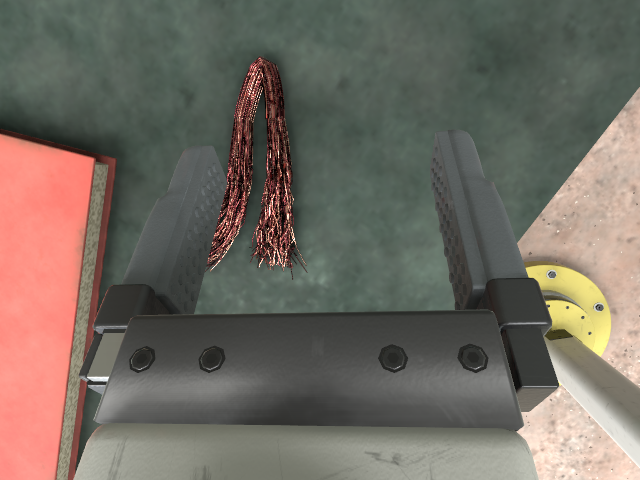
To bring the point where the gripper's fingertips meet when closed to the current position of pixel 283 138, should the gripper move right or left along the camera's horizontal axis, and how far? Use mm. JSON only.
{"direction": "left", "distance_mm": 23}

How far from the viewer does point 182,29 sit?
9.38 inches

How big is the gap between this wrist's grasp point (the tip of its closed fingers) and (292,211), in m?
0.125

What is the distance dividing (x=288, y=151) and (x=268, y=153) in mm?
12

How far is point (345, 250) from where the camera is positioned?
0.833 feet

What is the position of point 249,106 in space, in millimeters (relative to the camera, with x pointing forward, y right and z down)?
(235, -43, -80)

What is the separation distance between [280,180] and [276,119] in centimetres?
3.6

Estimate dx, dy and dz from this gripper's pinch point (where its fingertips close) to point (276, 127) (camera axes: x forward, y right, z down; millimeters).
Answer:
(107, -27, -41)

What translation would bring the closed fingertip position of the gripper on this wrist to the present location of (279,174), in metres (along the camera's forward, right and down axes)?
(0.111, -0.026, -0.013)

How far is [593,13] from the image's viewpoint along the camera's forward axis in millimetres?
216

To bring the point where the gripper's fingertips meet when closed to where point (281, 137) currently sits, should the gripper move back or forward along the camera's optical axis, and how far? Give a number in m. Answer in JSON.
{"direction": "forward", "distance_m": 0.108}

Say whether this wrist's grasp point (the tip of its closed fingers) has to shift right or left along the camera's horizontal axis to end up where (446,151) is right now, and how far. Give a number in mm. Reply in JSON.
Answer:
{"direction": "right", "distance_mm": 35}

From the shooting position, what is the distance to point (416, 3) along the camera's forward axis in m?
0.223

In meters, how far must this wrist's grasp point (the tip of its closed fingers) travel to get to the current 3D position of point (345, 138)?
0.120

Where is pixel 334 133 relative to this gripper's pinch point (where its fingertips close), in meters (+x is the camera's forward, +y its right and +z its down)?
(0.113, 0.008, -0.039)

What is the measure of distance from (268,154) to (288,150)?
13mm

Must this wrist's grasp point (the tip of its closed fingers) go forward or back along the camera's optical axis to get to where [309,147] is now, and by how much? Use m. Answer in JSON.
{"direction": "forward", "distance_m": 0.116}

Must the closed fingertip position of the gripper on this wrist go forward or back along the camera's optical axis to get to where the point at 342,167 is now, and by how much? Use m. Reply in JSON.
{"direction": "forward", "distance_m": 0.117}

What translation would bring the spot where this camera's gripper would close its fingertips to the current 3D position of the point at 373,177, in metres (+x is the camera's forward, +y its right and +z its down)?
(0.116, 0.032, -0.012)

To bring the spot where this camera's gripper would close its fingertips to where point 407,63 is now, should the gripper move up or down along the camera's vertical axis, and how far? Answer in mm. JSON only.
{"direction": "up", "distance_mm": 77}
